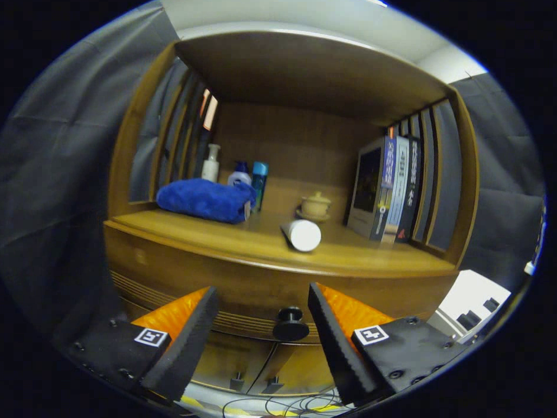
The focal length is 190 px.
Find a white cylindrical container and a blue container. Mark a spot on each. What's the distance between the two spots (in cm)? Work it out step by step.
White cylindrical container: pixel (303, 230), depth ≈ 22.9 cm
Blue container: pixel (261, 167), depth ≈ 47.8 cm
Gap across the image ≈ 16.5 cm
Depth gap = 47.8 - 22.9 = 24.9 cm
Straight-line distance = √(gap across the image² + depth gap²) = √(16.5² + 24.9²) = 29.9 cm
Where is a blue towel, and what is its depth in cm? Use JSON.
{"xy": [200, 198], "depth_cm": 31.6}
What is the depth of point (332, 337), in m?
0.08
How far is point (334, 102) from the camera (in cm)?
41.6
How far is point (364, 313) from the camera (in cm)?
9.2
